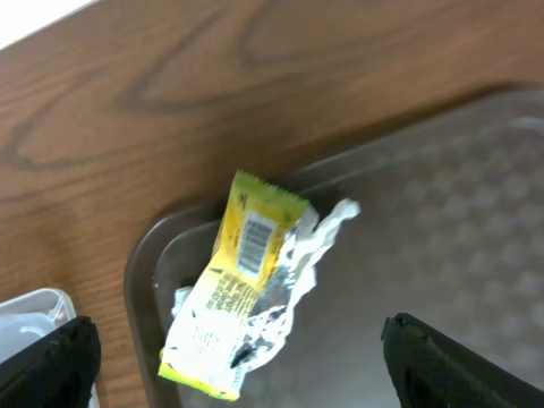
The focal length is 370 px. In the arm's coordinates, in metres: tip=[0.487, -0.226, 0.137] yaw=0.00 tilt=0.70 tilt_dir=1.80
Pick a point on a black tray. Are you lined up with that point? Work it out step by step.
Black tray: at (466, 249)
Where the gripper would land if lowered straight down: (271, 311)
Offset right in the picture: about 0.112 m
Offset up in the picture: about 0.035 m
Picture right, in the arm's axes = (cos(yaw), sin(yaw)) = (cos(0.00), sin(0.00)) = (1.000, 0.000)
Picture up, in the arm's axes = (-sin(yaw), cos(yaw)) = (0.000, 1.000)
Move = offset right * picture right + offset up * picture up = 0.112 * (1.000, 0.000) + 0.035 * (0.000, 1.000) = (0.112, 0.035) m
New position = tip + move = (0.487, -0.226) + (0.112, 0.035) = (0.599, -0.191) m
Length of the move = sqrt(0.112^2 + 0.035^2) = 0.117 m
Lined up (within 0.02 m)? 0.117 >= 0.02, so no
